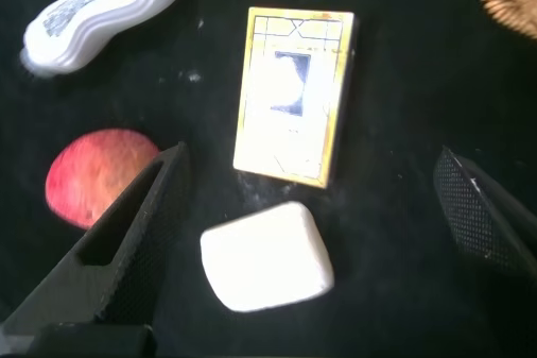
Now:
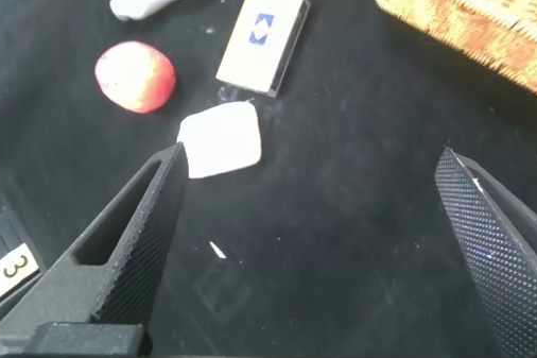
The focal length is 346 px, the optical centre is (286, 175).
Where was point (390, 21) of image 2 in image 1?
[513, 45]
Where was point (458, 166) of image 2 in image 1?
on the gripper
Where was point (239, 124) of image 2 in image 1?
[291, 238]
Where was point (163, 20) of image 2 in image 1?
[114, 64]
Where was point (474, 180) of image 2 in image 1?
on the gripper
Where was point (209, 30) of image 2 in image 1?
[194, 76]
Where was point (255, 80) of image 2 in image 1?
[300, 170]
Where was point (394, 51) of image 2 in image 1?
[528, 100]
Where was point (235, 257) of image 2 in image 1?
out of view
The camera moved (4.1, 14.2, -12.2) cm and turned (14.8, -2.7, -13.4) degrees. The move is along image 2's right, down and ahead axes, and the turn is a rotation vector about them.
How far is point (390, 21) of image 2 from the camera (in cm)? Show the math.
Match in image 1: (513, 45)
Lens distortion: small
Corrected for the turn = (513, 45) rotated by (-14.8, 2.7, 13.4) degrees = (541, 193)
Disparity in y = 193 − 21 = 172 px
Pixels from centre = 193 − 175 = 18 px
Depth = (focal length × move down − pixels from centre × move ahead) ÷ disparity = (346 × 14.2 − 18 × (-12.2)) ÷ 172 = (4913.2 − (-219.6)) ÷ 172 = 5132.8 ÷ 172 = 29.8 cm
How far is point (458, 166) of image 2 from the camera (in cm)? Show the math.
Match in image 1: it moves with the camera, so can't triangulate
Estimated depth ≈ 11.7 cm
